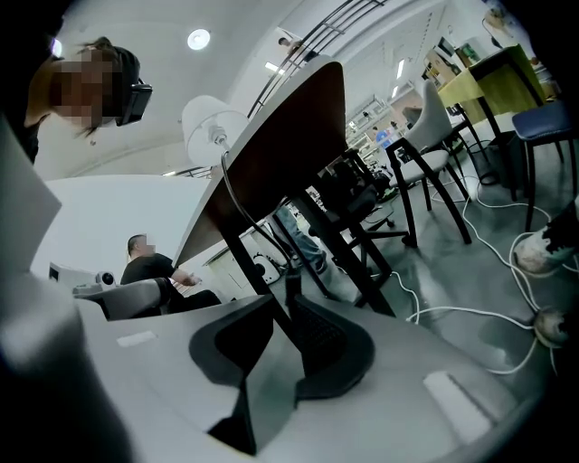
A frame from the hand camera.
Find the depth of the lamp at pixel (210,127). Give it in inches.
~12.7 in
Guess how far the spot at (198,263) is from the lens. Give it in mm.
~1736 mm
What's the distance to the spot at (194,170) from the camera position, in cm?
~381.0 cm
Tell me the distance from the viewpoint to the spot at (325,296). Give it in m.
~0.912 m
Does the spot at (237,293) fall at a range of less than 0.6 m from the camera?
no
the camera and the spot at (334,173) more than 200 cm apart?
no
